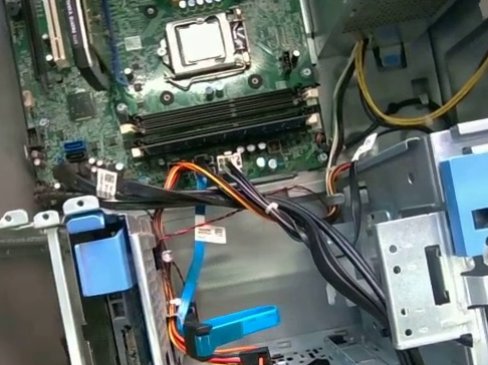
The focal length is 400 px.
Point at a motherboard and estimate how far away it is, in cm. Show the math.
Position in the image: (141, 82)
Edges: (22, 91), (315, 78)
Span in the image = sqrt((315 - 22)^2 + (91 - 78)^2) = 293 px
Physical span ≈ 24.3 cm
Depth = focal length * physical span / span in the image = 400 * 24.3 / 293 = 33.2 cm
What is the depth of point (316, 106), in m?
0.31
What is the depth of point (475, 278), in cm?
18.3
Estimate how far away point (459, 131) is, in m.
0.18
